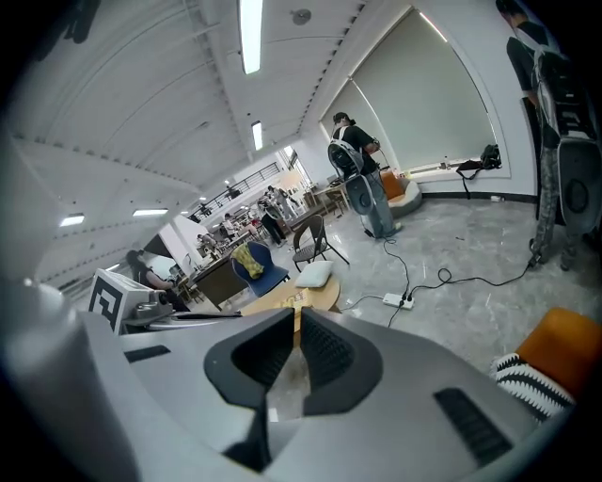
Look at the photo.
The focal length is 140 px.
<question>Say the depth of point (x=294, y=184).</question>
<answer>5.17 metres</answer>
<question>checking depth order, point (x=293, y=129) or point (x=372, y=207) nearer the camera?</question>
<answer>point (x=372, y=207)</answer>
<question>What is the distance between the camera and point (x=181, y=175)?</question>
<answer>2.84 metres</answer>
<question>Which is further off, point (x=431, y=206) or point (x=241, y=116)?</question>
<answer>point (x=241, y=116)</answer>
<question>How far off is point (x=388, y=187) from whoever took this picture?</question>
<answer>2.11 metres</answer>
